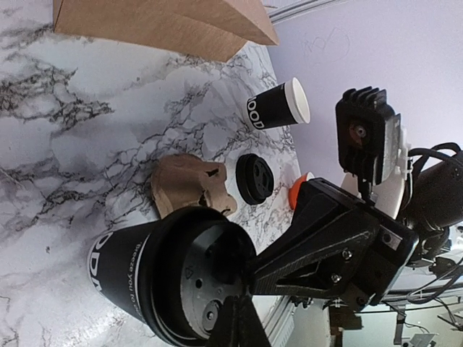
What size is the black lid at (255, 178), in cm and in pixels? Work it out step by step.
True size ≈ 8.5 cm
Endpoints: (250, 154), (260, 203)
Apparent size = √((260 - 250)² + (203 - 154)²) = 50 px
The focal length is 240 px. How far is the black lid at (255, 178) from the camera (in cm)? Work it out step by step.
Depth = focal length × true size / apparent size = 240 × 8.5 / 50 = 40.8 cm
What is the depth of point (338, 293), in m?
0.150
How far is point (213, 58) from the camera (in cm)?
38.1
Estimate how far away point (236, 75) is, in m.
0.457
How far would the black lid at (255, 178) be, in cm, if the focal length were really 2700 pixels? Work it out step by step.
Depth = focal length × true size / apparent size = 2700 × 8.5 / 50 = 459.0 cm
